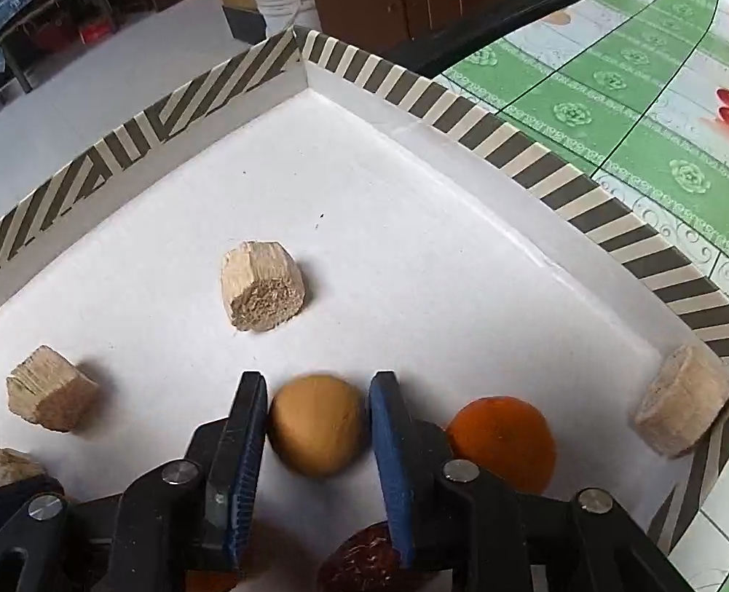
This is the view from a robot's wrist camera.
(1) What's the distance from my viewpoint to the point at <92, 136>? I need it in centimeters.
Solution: Roughly 172.0 centimeters from the viewpoint.
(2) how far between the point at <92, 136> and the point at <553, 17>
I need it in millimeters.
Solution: My estimate is 2096 millimeters.
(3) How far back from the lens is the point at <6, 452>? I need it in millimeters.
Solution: The point at <6, 452> sits about 111 millimeters away.
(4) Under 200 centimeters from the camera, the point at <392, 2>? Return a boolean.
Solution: True
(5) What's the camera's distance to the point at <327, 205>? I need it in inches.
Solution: Around 6.7 inches.
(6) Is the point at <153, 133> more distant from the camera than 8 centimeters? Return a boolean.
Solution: True
